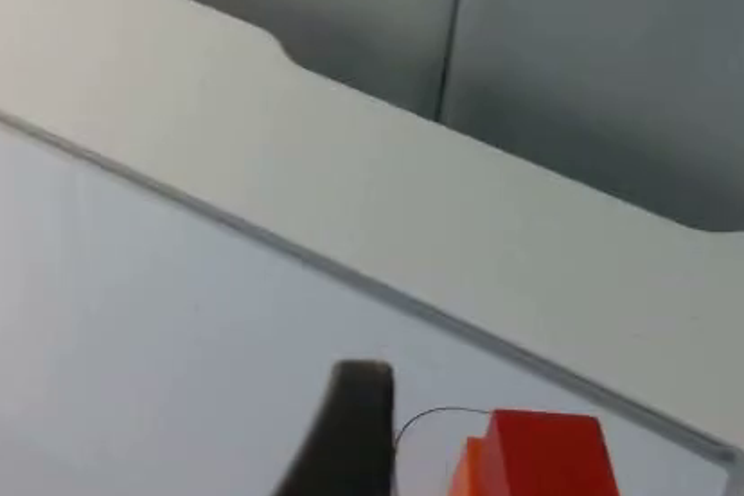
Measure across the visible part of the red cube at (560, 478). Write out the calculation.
Real size ≈ 5.7 cm
Endpoints: (482, 478), (613, 478)
Apparent size = 613 − 482 = 131 px
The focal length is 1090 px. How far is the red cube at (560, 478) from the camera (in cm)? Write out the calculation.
Depth = focal length × real size / apparent size = 1090 × 5.7 / 131 = 47.4 cm
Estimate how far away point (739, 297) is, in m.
0.730
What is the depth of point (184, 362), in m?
0.622
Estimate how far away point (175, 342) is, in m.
0.632
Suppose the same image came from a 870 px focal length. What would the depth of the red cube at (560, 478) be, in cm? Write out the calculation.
Depth = focal length × real size / apparent size = 870 × 5.7 / 131 = 37.9 cm
